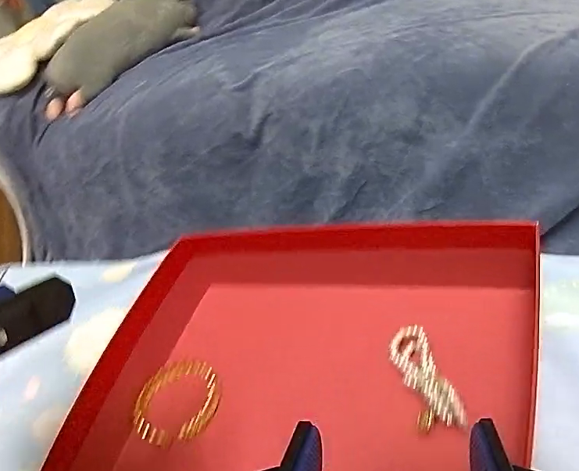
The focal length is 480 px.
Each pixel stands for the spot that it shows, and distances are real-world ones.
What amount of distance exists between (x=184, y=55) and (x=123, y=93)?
0.505 feet

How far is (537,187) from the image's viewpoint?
0.62m

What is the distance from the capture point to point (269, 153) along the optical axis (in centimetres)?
81.2

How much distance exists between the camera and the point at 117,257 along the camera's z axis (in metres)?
1.11

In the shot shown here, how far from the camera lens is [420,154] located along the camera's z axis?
27.09 inches

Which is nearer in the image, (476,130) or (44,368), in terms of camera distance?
(44,368)

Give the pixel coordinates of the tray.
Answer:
(362, 257)

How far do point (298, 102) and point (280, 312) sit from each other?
1.666ft

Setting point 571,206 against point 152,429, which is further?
point 571,206

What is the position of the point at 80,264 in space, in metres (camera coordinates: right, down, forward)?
(-0.226, 0.024, 0.481)

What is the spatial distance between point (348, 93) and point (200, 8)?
0.79 meters

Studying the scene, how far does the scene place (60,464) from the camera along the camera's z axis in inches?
9.06

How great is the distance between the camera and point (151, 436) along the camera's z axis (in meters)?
0.27

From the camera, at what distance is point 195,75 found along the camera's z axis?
882 millimetres

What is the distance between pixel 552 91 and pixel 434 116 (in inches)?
6.80

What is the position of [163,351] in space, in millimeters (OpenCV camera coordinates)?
(-88, 75, 315)

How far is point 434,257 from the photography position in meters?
0.26

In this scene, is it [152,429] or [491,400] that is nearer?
[491,400]
